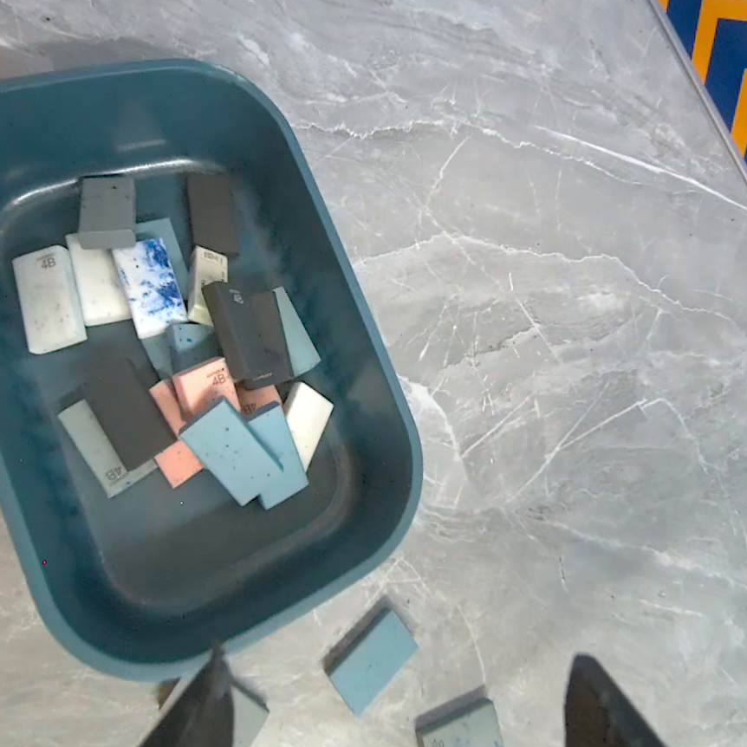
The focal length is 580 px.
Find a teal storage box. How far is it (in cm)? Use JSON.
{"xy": [159, 573], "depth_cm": 28.0}
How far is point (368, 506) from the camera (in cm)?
30.6
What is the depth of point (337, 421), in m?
0.33
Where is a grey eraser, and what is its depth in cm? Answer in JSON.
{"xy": [460, 743], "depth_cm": 30.7}
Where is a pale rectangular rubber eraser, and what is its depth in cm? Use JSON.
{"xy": [90, 263], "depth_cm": 29.3}
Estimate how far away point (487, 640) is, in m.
0.34
